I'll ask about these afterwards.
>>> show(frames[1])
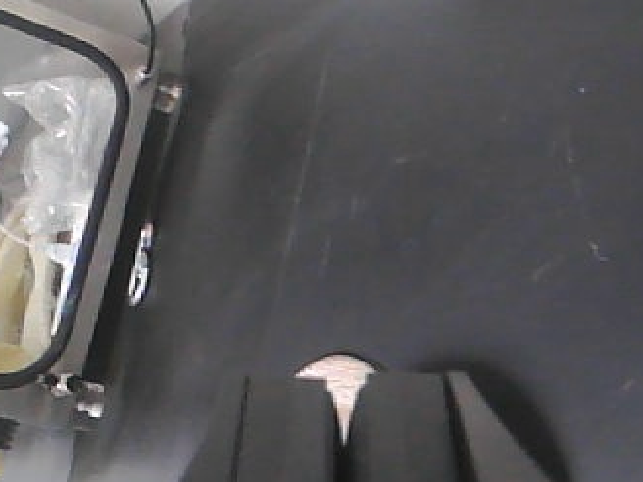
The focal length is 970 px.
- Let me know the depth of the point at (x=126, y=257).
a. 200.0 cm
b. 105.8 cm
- b.
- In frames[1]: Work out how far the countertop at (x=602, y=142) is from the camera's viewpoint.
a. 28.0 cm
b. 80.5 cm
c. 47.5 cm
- c.
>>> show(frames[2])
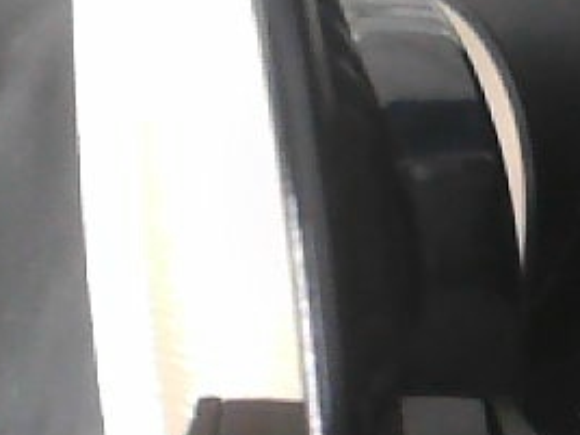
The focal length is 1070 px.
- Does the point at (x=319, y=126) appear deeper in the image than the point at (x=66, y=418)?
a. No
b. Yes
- a.
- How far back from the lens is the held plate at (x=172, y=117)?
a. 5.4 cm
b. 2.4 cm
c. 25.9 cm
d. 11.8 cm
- c.
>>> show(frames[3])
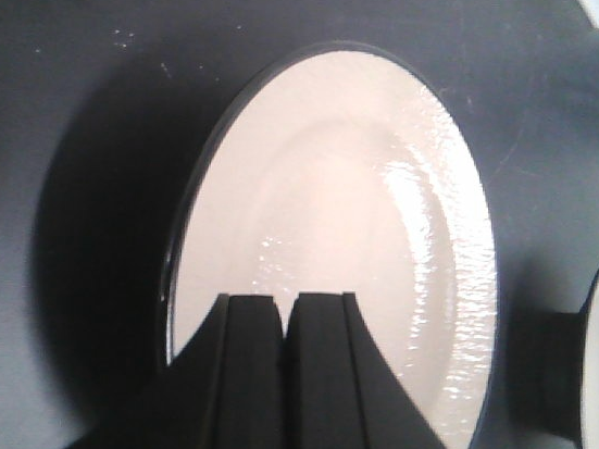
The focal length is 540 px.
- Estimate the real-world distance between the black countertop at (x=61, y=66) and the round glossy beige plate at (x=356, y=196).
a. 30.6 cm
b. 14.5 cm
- b.
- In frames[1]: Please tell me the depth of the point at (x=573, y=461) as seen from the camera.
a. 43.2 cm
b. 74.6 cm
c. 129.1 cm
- a.
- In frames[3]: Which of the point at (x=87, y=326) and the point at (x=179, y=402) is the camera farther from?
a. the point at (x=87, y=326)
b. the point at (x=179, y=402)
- a.
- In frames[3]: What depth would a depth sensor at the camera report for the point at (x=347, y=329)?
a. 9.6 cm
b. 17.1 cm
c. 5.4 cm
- a.
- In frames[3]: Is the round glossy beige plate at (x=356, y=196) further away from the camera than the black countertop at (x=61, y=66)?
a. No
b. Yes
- b.
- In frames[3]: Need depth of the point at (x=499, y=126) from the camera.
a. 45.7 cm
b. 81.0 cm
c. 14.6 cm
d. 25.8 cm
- a.
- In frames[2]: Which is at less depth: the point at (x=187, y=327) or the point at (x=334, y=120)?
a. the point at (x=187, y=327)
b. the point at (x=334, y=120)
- b.
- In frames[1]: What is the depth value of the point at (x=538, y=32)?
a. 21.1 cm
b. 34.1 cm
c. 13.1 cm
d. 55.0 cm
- d.
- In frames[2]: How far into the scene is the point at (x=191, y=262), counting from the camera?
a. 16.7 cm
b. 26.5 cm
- b.
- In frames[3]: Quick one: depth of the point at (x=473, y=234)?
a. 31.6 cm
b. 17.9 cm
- a.
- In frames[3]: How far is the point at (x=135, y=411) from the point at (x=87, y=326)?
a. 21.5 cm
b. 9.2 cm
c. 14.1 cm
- c.
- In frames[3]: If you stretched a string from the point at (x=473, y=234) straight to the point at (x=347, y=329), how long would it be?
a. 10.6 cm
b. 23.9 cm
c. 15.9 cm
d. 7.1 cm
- b.
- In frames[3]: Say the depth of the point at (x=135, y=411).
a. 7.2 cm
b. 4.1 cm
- a.
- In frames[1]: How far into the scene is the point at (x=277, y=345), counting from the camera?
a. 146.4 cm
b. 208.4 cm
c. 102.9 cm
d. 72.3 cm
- d.
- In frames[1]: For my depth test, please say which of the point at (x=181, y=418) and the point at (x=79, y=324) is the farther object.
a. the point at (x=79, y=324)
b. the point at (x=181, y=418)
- a.
